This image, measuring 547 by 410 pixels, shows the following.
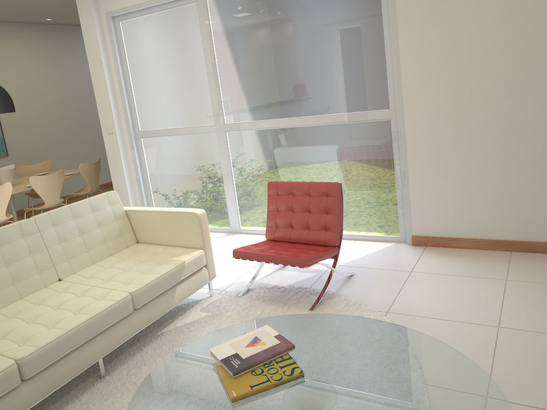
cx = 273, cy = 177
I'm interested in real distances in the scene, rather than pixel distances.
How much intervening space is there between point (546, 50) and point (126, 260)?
3.58 meters

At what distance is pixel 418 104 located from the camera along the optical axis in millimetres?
4102

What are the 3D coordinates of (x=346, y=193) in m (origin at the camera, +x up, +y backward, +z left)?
(-0.16, -4.70, -0.73)

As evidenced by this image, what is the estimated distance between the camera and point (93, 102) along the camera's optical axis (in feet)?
30.6

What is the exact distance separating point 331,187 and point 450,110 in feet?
4.03

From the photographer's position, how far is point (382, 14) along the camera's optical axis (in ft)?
13.5

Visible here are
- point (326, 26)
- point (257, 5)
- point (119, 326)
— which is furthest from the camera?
point (257, 5)

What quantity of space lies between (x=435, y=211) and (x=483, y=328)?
1466mm

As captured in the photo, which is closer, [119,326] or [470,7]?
[119,326]

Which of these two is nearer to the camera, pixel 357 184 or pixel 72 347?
pixel 72 347

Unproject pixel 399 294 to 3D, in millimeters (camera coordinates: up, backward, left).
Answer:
(-873, -3501, -935)

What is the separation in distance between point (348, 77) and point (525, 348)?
268 cm

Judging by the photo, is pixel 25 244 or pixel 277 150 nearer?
pixel 25 244

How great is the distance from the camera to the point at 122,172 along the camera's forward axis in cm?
597

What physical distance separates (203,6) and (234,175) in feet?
6.06

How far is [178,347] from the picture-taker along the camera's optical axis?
10.4 ft

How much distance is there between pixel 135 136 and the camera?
5.90 meters

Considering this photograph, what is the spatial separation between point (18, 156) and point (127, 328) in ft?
20.1

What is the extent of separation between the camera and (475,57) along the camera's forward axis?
3800 mm

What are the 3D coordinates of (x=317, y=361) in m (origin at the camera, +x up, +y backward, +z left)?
(-0.83, -2.13, -0.20)

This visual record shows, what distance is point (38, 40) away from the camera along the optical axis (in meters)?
8.34

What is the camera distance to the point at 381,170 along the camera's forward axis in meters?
4.47

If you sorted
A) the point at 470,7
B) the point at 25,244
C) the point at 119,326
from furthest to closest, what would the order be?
the point at 470,7, the point at 25,244, the point at 119,326
